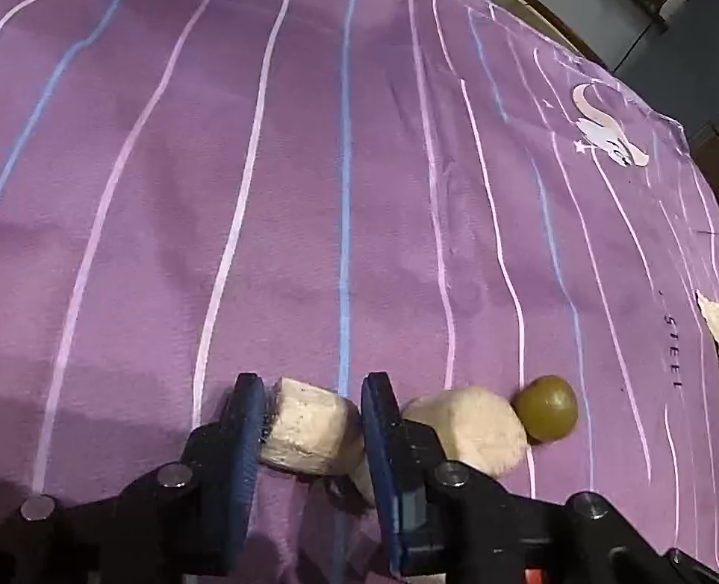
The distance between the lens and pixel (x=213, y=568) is 0.065 m.
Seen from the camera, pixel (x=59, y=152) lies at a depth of 0.129 m.
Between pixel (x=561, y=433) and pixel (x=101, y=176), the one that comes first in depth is pixel (x=101, y=176).
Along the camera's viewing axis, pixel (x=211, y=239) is 0.146 m out.
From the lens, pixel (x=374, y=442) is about 0.098 m away.
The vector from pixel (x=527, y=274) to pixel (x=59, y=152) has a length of 0.208 m.
